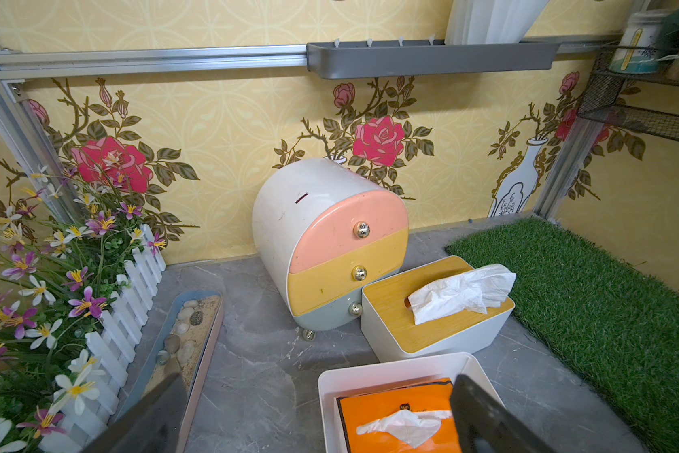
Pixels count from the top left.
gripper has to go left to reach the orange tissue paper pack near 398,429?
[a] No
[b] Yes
[a]
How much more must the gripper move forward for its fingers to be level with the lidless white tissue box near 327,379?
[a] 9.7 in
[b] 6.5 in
[b]
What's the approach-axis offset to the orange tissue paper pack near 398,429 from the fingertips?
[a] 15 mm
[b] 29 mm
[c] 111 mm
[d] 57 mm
[c]
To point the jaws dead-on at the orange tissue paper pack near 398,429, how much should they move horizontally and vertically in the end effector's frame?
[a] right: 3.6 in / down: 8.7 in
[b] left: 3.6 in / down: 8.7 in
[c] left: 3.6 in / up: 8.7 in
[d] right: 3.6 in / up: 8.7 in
[a]
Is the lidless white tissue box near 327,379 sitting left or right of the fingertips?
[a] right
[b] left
[a]
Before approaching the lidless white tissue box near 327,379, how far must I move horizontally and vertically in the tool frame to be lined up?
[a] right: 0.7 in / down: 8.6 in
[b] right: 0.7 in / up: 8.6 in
[a]
